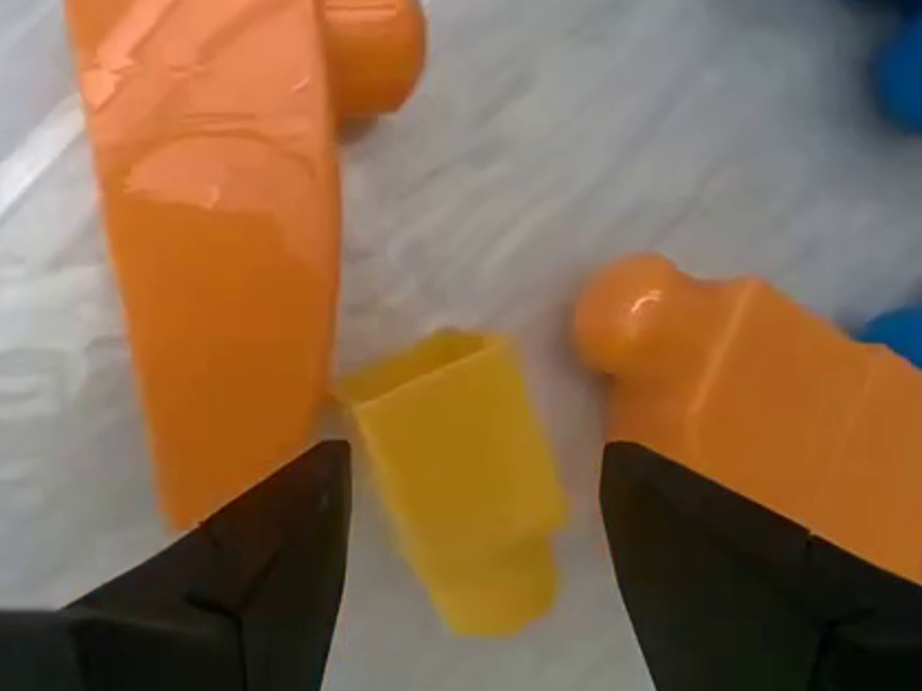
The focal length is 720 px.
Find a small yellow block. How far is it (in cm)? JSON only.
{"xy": [438, 403], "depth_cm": 12.5}
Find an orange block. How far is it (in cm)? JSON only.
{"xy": [791, 410], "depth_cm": 14.8}
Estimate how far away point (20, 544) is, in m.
0.14
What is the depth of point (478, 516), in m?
0.13
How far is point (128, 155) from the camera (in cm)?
10.7
